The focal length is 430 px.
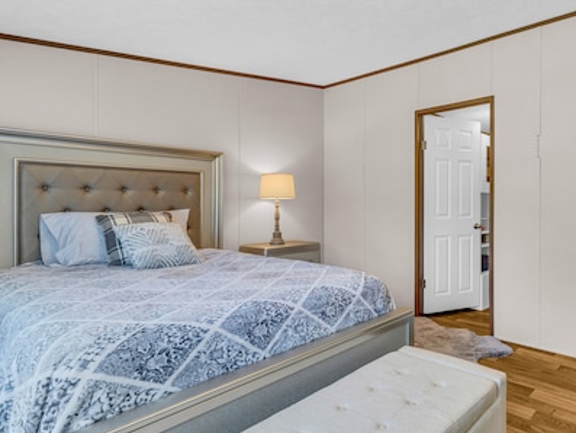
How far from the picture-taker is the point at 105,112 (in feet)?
11.5

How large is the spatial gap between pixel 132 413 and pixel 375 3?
8.01ft

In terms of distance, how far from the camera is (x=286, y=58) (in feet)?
12.0

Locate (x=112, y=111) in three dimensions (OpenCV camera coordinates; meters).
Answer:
(-1.32, -0.82, 3.53)

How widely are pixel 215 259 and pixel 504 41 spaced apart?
8.65 feet

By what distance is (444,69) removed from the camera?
3.42 metres

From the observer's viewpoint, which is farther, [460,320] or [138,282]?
[460,320]

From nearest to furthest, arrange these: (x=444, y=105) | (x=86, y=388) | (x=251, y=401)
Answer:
(x=86, y=388), (x=251, y=401), (x=444, y=105)

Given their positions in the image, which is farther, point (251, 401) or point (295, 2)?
point (295, 2)

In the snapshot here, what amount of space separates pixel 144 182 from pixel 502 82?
2879 millimetres

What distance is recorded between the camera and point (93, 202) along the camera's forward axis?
3383 mm

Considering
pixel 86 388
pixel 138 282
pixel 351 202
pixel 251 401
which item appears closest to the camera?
pixel 86 388

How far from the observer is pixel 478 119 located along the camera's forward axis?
4351mm

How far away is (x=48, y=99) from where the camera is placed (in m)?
3.31

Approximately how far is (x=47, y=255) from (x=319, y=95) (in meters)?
2.90

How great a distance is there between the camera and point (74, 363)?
4.47ft

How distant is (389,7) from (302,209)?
2353mm

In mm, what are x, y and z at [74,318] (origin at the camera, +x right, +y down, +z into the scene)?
(-713, 348, 1615)

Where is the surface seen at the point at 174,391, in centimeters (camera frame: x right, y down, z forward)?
(-35, 57, 148)

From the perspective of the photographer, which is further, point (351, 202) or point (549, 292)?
point (351, 202)

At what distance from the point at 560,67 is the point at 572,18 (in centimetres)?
32

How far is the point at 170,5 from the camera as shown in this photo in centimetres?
271

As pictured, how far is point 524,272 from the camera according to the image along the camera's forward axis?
292 cm
